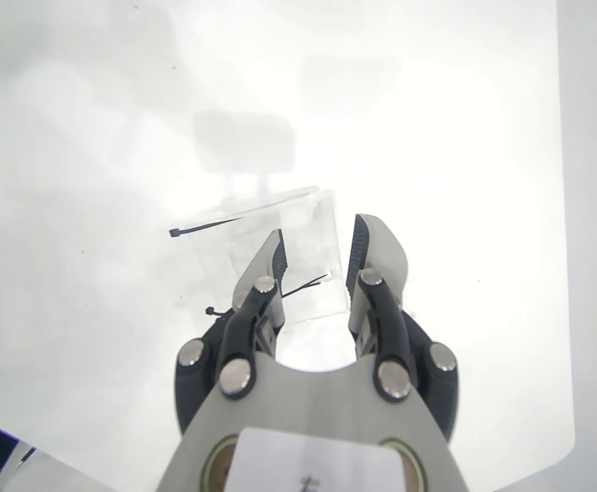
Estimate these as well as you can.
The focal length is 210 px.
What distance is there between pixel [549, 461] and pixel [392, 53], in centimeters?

69

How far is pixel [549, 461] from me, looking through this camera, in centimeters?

36

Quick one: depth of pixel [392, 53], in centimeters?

15

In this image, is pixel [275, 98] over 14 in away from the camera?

no

